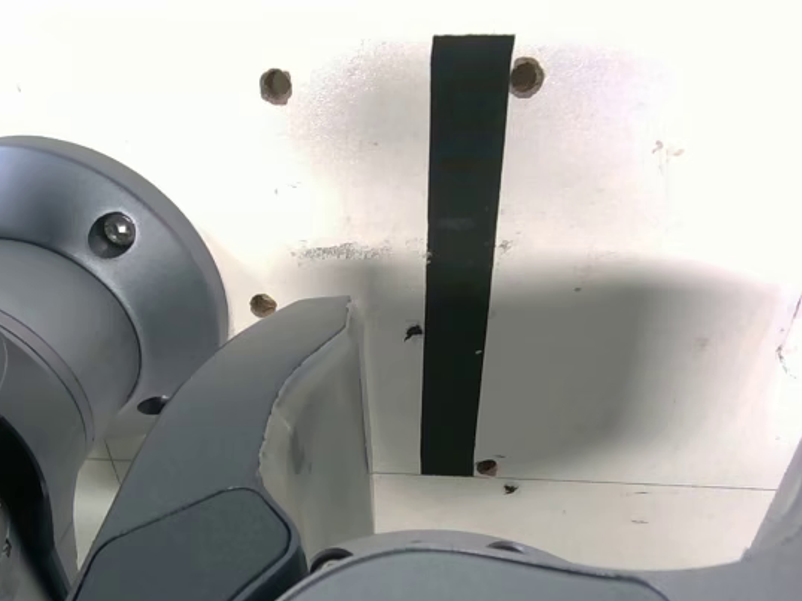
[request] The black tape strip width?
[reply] Maybe 20 mm.
